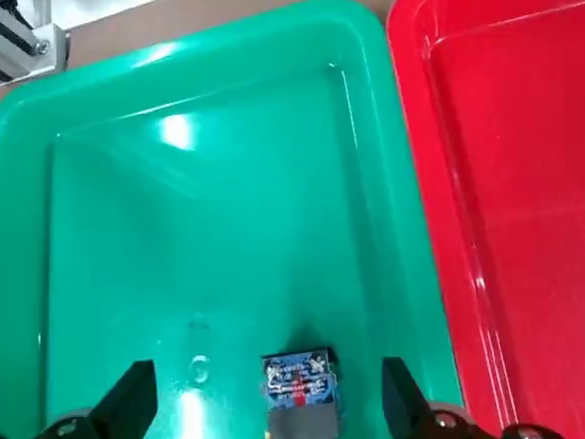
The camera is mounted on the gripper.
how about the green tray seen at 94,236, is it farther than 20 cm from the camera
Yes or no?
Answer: yes
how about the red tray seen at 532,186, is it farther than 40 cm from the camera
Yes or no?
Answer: no
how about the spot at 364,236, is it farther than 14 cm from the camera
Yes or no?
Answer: yes
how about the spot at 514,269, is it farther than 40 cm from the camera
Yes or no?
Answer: no
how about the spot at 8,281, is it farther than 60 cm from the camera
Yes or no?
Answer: no
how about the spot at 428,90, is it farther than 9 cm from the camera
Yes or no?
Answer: yes
